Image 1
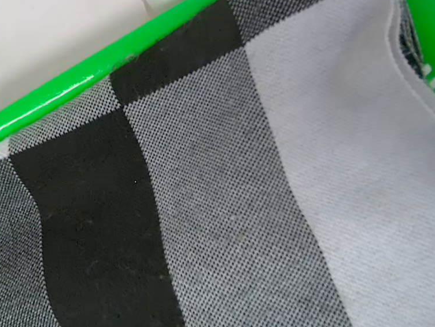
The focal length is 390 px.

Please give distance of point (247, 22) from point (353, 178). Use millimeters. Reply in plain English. The Euclidean distance from point (247, 22) to point (353, 178) measures 97 mm.
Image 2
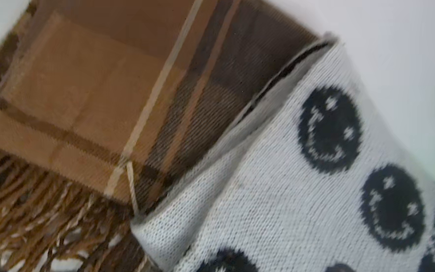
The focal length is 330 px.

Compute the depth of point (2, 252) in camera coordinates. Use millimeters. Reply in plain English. The picture puts point (2, 252) at a depth of 228 mm.
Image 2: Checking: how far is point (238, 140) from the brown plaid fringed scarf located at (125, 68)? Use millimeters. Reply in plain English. As the crow flies, point (238, 140) to the brown plaid fringed scarf located at (125, 68) is 111 mm.
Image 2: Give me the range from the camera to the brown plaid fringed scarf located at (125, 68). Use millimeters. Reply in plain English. The brown plaid fringed scarf located at (125, 68) appears at a camera distance of 272 mm.
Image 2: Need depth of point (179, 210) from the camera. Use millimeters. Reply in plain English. From the lens, point (179, 210) is about 236 mm away.
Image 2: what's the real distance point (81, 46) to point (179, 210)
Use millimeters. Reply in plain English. Point (81, 46) and point (179, 210) sit about 151 mm from each other.
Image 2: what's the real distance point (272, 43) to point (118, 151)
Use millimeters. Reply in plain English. The distance from point (272, 43) to point (118, 151) is 174 mm.
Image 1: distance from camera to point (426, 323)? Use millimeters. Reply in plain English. The distance between the lens and point (426, 323) is 209 mm.
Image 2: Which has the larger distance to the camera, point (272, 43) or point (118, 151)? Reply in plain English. Of point (272, 43) and point (118, 151), the one farther from the camera is point (272, 43).
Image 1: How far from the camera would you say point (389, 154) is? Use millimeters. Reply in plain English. Relative to the camera, point (389, 154) sits at a depth of 218 mm.
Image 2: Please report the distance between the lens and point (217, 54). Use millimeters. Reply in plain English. Along the camera's viewing axis, point (217, 54) is 298 mm out.
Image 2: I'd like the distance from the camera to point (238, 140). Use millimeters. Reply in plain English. Relative to the camera, point (238, 140) sits at a depth of 276 mm.
